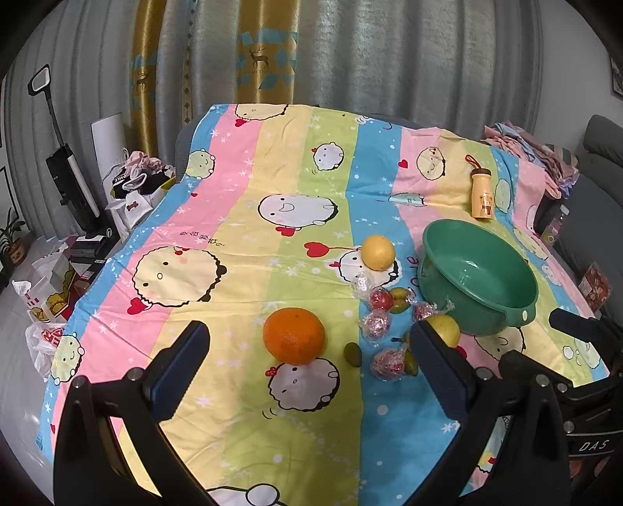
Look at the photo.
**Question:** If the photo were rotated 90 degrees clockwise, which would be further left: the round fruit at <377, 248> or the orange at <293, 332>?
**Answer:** The orange.

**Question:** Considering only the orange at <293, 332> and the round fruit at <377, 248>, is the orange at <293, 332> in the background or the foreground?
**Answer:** The foreground.

